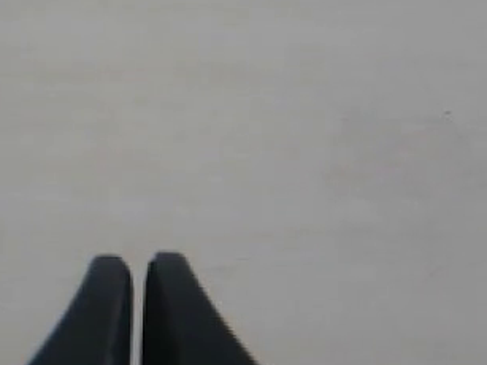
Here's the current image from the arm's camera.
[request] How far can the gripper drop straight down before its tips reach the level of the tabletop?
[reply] 6.6 in
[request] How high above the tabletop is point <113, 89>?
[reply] 0.0 in
